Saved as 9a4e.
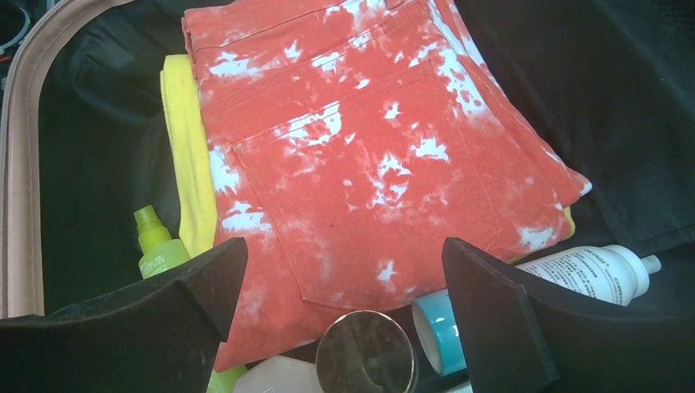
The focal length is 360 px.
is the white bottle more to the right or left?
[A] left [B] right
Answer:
B
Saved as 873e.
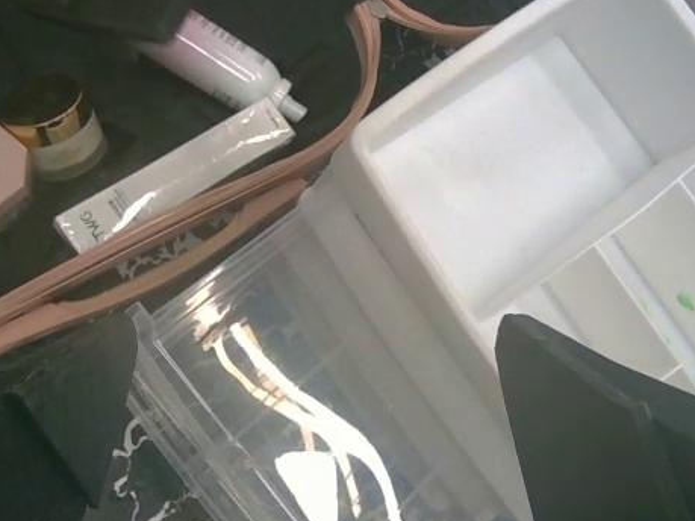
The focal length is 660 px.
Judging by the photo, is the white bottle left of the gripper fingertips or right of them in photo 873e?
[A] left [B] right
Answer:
A
